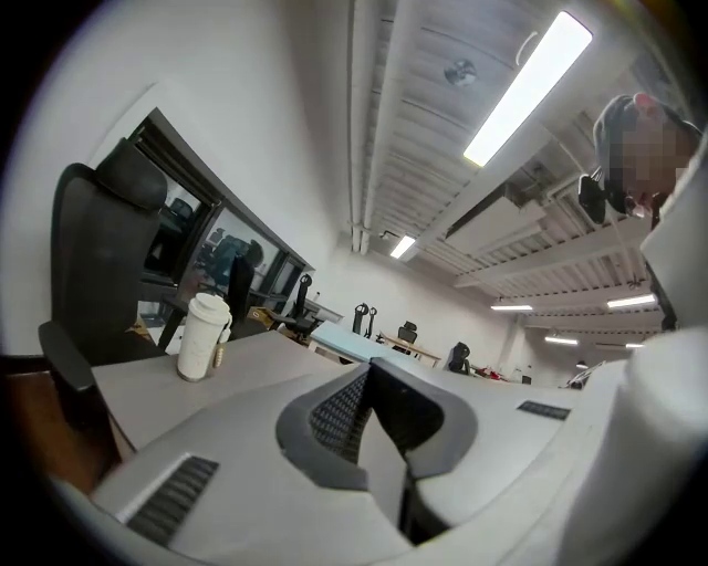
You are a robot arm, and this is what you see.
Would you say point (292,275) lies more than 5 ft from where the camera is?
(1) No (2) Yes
2
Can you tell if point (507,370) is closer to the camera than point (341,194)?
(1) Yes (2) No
2
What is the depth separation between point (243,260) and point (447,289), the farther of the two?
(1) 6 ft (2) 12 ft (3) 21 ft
2
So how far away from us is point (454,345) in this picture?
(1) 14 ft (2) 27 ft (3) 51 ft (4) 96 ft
1
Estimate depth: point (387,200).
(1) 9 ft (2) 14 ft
1
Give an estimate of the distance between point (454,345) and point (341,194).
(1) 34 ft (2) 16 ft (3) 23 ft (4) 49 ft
2
